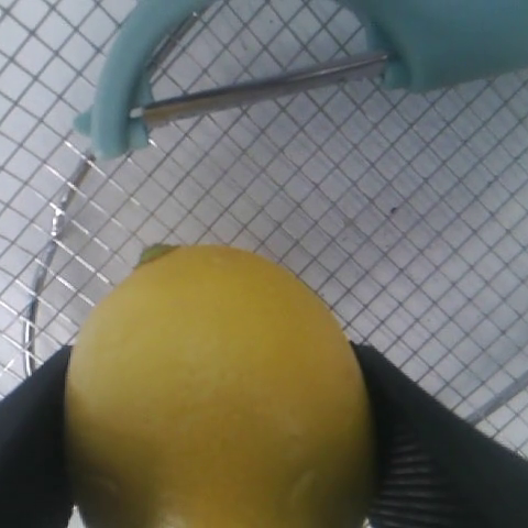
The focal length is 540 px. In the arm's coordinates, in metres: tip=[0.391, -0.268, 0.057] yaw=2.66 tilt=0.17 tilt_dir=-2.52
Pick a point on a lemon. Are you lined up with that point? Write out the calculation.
Lemon: at (217, 385)
Spot straight below the gripper: (217, 383)
Offset right in the picture ~ -0.004 m
Offset up in the picture ~ 0.018 m
Picture right, in the arm's axes = (cos(yaw), sin(yaw)) = (cos(2.66), sin(2.66)) = (-0.886, 0.463)
Picture up, in the arm's axes = (-sin(yaw), cos(yaw)) = (-0.463, -0.886)
Move = offset right * picture right + offset up * picture up = -0.004 * (-0.886, 0.463) + 0.018 * (-0.463, -0.886) = (-0.005, -0.018) m
Goal = tip + move = (0.391, -0.268) + (-0.005, -0.018) = (0.386, -0.286) m
Length of the move = sqrt((-0.005)**2 + (-0.018)**2) = 0.019 m
Lined up (within 0.02 m)? 0.019 < 0.02, so yes
